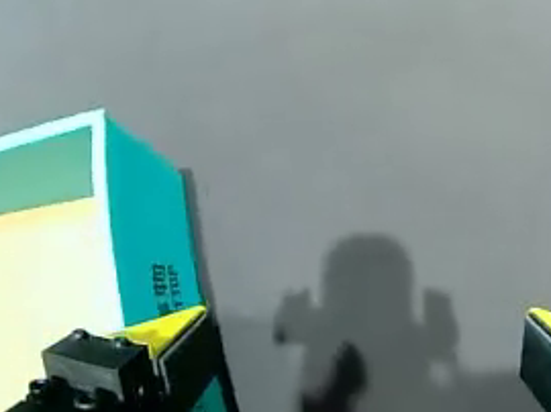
Q: How far from the camera would you say point x=276, y=135 is? Tell me briefly.
A: Around 35.5 centimetres.
Q: How far into the scene is point x=213, y=160, counting from the camera? Tell me briefly.
A: It's roughly 35.9 centimetres from the lens.
Q: Quick one: point x=458, y=368 or point x=139, y=17, which is farther out from the camera? Tell me briefly.
A: Point x=139, y=17 is further.
